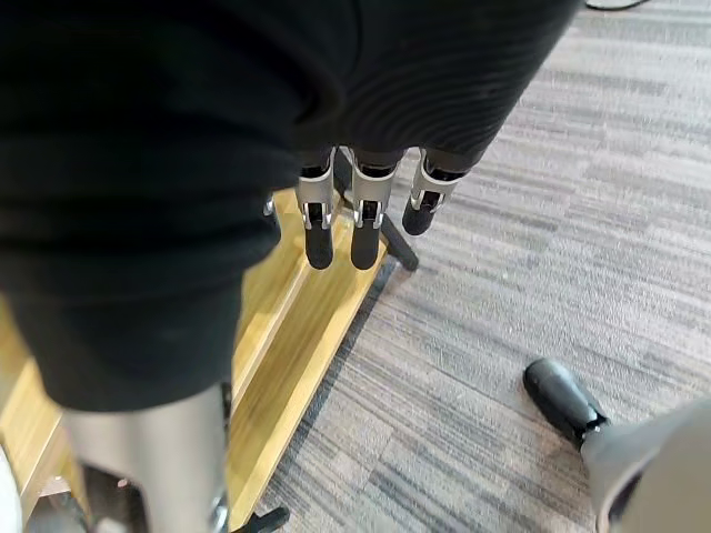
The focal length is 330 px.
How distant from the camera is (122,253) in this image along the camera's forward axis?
4.1 centimetres

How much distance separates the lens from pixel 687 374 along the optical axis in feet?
1.440

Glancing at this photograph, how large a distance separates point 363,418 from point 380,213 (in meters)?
0.530

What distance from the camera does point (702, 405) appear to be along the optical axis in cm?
18.9

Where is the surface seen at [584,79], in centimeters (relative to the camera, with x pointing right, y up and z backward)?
(41.8, 34.7, -58.7)

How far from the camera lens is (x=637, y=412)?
0.451 meters

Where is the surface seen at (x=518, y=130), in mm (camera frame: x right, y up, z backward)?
(312, 268, -613)

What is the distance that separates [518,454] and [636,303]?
27.7 cm

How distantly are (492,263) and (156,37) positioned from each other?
1.978 ft

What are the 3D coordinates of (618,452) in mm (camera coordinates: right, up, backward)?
(232, -150, -284)

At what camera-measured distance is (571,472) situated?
0.465 m

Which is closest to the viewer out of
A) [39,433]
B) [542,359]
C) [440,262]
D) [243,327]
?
[39,433]

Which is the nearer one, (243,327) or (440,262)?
(243,327)

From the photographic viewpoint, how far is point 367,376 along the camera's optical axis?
2.017 feet

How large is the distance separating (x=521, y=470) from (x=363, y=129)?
1.910 feet

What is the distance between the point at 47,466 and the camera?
253 millimetres

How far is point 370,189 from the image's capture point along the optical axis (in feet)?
0.417

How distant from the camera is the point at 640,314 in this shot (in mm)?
477

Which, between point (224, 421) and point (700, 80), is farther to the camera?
point (700, 80)

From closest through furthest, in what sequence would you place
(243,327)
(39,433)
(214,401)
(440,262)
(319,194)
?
1. (214,401)
2. (319,194)
3. (39,433)
4. (243,327)
5. (440,262)

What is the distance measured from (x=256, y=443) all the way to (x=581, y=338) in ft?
1.759

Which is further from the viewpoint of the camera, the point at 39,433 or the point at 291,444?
the point at 291,444

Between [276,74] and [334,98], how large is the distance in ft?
0.045
